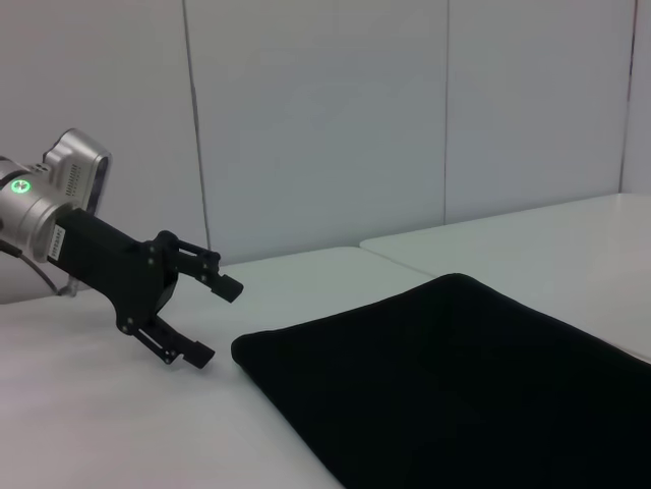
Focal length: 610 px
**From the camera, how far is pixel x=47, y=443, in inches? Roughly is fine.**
Approximately 16 inches

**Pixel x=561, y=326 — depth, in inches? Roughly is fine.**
Approximately 22 inches

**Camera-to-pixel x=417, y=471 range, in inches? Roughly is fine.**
Approximately 14 inches

